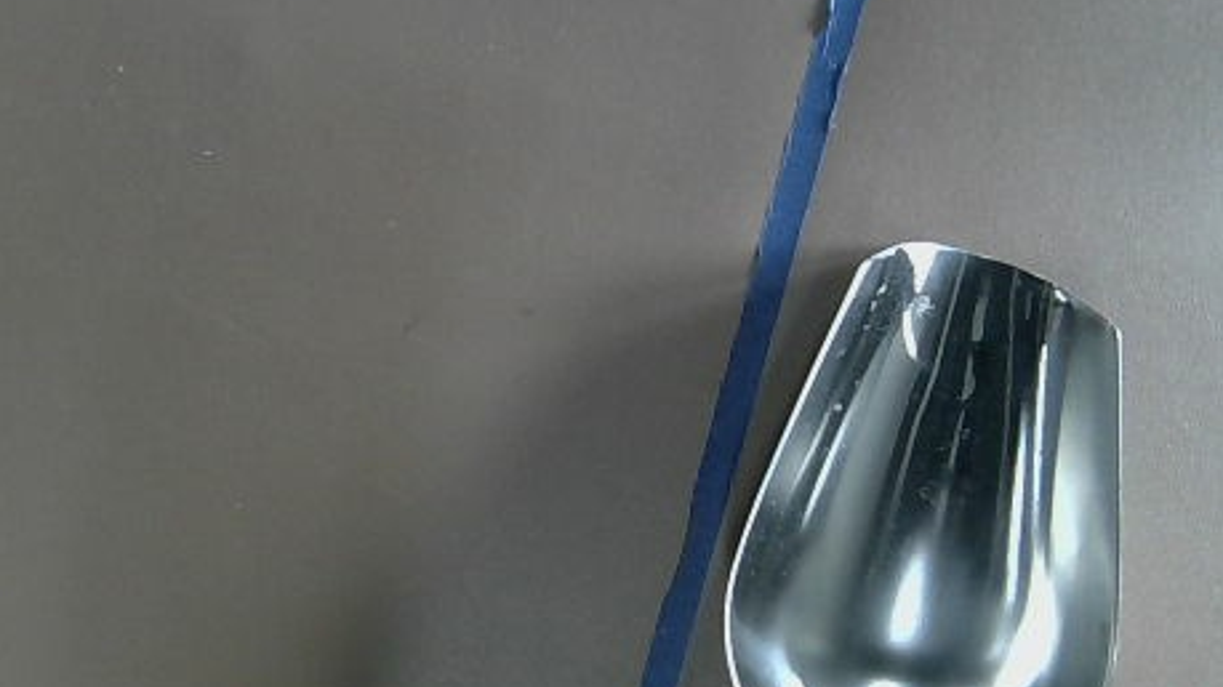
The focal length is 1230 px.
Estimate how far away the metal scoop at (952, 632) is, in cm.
30.5
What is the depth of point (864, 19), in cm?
32.9
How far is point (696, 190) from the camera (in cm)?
33.4
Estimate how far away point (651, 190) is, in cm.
33.4
